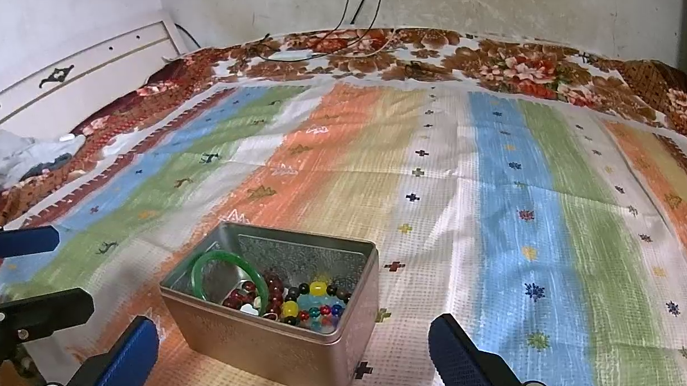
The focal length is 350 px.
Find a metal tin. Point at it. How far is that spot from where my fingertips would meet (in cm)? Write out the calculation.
Where the fingertips would meet: pixel (301, 323), depth ≈ 12.9 cm
Metal tin: pixel (307, 360), depth ≈ 20.0 cm
Forward = object depth - fingertip depth = 20.0 - 12.9 = 7.1 cm
Right of the fingertips ≈ 0.4 cm
Down from the fingertips ≈ 4.4 cm
Total distance = √(forward² + right² + down²) = √(7.1² + 0.4² + 4.4²) = 8.4 cm
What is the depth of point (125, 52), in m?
1.077
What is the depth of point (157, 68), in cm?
120.3
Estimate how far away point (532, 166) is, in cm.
41.5
